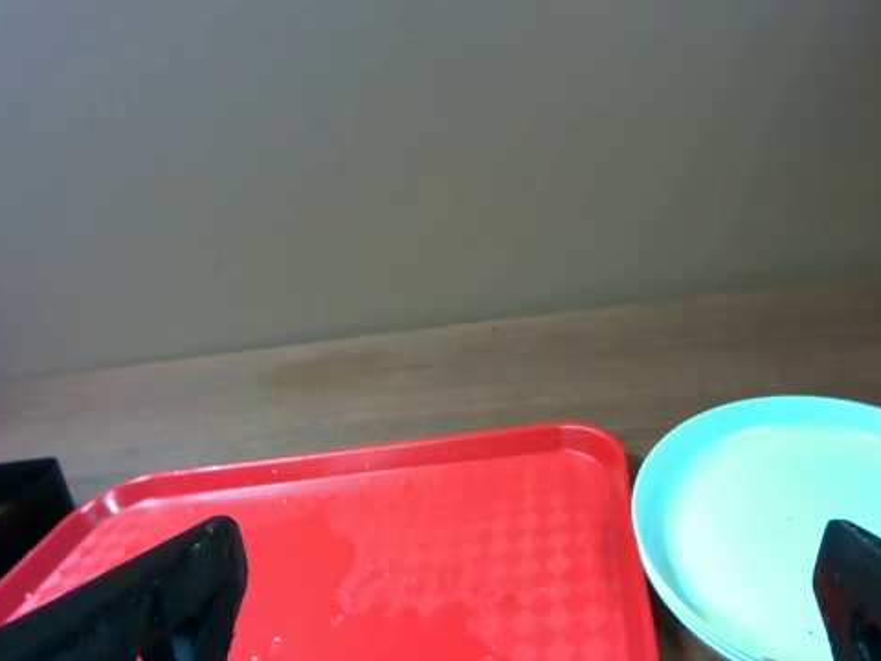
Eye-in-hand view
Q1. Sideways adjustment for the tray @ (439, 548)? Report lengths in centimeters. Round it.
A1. 6 left

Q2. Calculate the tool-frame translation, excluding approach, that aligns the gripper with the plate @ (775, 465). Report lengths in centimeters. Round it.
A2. 14 right and 15 down

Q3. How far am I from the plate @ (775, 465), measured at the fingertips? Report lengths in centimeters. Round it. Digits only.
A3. 30

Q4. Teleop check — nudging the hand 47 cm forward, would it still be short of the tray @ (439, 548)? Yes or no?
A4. no

